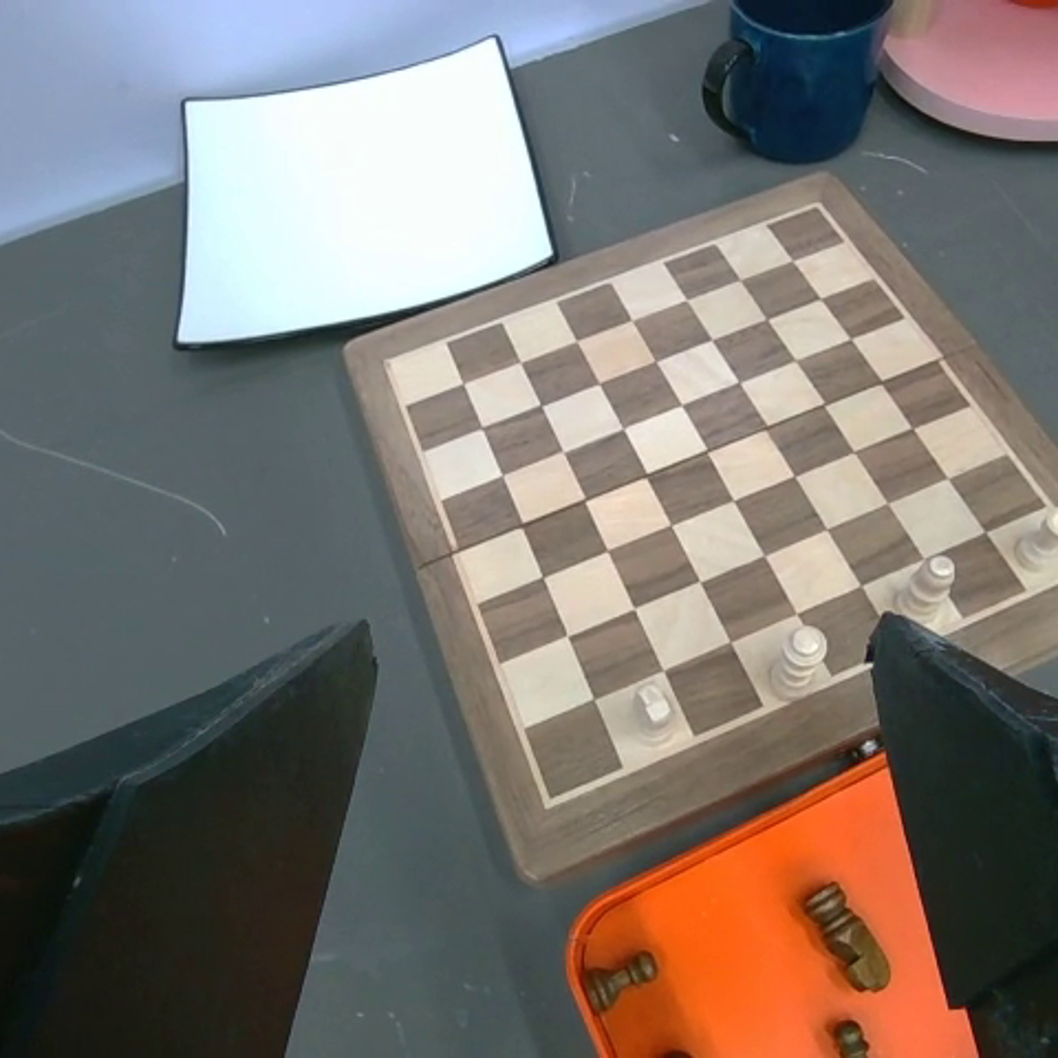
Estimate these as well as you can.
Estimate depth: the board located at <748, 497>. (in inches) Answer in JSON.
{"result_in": 15.3}
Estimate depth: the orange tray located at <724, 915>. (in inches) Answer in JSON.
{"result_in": 13.0}
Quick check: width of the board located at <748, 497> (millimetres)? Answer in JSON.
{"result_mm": 288}
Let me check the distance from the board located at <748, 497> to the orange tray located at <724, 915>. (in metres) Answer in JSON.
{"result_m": 0.175}
